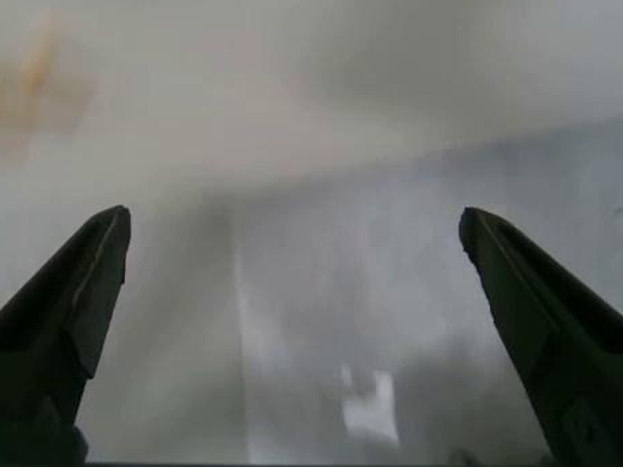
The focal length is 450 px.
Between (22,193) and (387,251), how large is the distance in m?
0.602

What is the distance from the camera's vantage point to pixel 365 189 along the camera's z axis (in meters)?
0.805

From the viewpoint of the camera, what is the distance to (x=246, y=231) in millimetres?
994

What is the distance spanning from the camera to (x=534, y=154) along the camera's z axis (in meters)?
0.643

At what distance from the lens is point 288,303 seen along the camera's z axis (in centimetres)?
92.0

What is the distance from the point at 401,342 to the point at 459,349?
9.6cm

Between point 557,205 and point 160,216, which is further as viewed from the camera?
point 160,216

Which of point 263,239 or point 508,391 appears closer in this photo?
point 508,391

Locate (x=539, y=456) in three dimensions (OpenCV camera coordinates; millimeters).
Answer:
(309, 306, 644)

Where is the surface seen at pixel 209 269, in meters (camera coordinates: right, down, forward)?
(-0.217, 0.075, 0.926)

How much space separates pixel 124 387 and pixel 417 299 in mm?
531

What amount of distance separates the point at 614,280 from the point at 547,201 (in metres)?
0.124

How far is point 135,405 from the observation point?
30.65 inches

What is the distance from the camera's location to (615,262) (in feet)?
1.934

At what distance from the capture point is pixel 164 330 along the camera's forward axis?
83.4 cm

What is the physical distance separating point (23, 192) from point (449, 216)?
0.666 meters

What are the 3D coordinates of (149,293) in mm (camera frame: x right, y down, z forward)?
(-305, 113, 811)

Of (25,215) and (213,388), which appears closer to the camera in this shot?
(25,215)

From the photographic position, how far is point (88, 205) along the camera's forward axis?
28.37 inches

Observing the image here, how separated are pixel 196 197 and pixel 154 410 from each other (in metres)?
0.416

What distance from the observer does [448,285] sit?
71.7 centimetres
